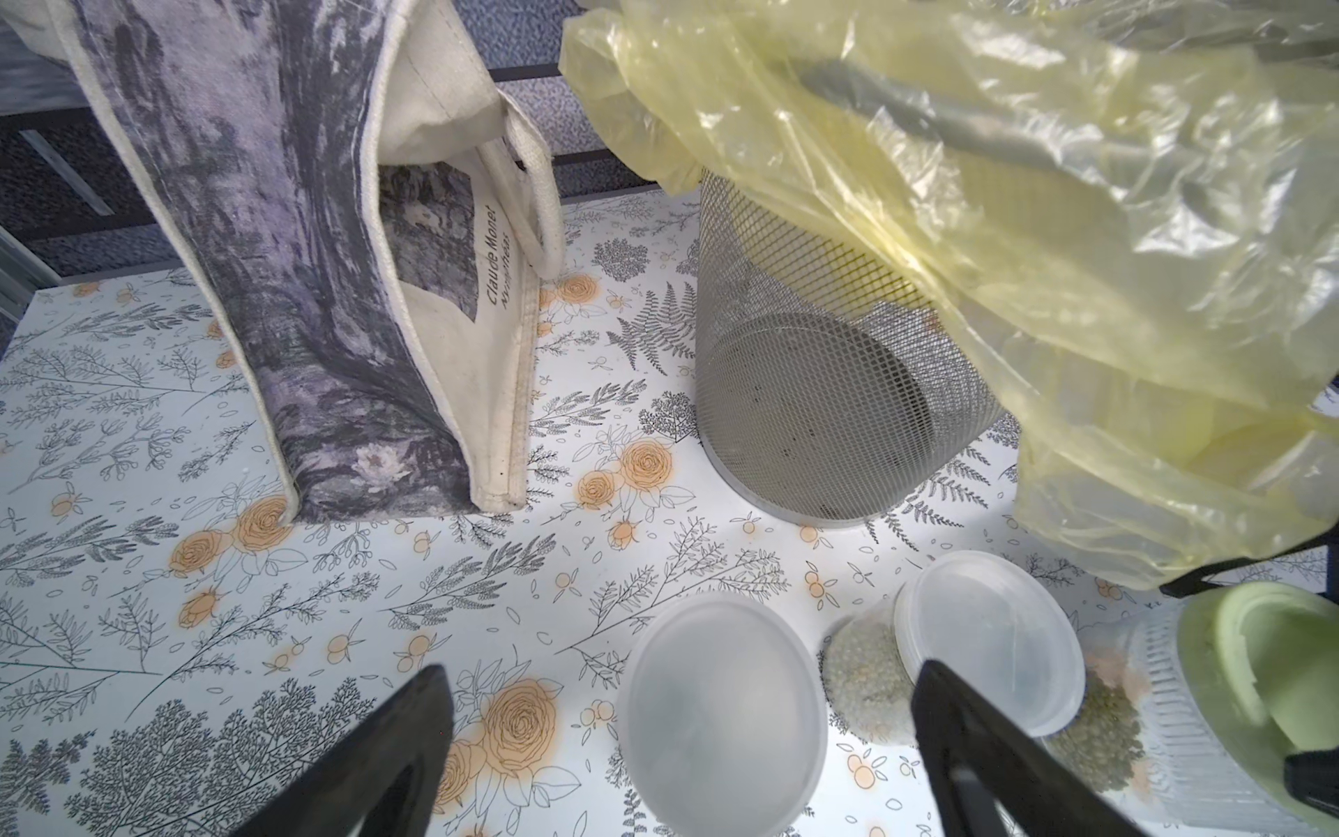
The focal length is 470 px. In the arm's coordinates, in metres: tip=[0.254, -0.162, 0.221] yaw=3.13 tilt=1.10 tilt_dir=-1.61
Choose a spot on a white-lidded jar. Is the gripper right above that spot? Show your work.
White-lidded jar: at (724, 711)
Going straight down, the gripper lands at: (669, 703)
Offset right in the image ~ 0.014 m
Offset up in the image ~ -0.001 m
Image right, in the arm's axes = (cos(yaw), sin(yaw)) = (cos(3.13), sin(3.13)) = (-1.000, 0.012)
Image up, in the arm's axes = (-sin(yaw), cos(yaw)) = (-0.012, -1.000)
Move = offset right * image right + offset up * image up = 0.014 * (-1.000, 0.012) + (-0.001) * (-0.012, -1.000) = (-0.014, 0.001) m
Target = tip + move = (0.254, -0.162) + (-0.014, 0.001) = (0.240, -0.161) m
Distance to move = sqrt((-0.014)**2 + 0.001**2) = 0.014 m
Lined up (within 0.02 m)? 0.014 < 0.02, so yes
